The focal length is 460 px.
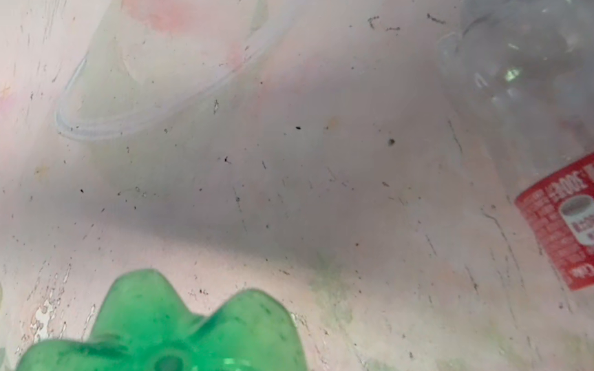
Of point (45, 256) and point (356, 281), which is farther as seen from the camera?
point (45, 256)

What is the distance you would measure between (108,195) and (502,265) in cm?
26.5

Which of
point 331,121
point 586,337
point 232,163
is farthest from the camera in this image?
point 232,163

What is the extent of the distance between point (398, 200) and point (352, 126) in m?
0.043

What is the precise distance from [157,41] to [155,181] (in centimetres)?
10.5

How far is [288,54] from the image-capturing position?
290 millimetres

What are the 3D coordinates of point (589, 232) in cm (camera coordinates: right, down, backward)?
(8.1, 1.2, -16.7)

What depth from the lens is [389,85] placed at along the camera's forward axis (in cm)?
26.0

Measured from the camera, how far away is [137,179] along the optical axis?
1.116ft

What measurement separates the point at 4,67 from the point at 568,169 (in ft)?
1.734

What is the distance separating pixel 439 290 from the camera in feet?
0.786

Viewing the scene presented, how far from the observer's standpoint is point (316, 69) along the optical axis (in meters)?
0.280

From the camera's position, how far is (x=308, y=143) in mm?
277

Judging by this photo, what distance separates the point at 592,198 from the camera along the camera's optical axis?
0.166 meters

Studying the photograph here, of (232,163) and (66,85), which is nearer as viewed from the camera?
(232,163)

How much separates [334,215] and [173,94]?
0.487 feet

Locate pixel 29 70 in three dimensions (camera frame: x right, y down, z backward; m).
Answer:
(-0.286, -0.115, -0.443)

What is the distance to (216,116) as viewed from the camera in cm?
31.1

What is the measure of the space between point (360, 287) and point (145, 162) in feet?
0.576

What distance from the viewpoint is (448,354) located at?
0.772ft

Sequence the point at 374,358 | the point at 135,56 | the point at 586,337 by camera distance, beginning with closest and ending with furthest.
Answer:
the point at 586,337
the point at 374,358
the point at 135,56

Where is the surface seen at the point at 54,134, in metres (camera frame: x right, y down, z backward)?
(-0.231, -0.044, -0.403)

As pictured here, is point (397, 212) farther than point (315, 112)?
No
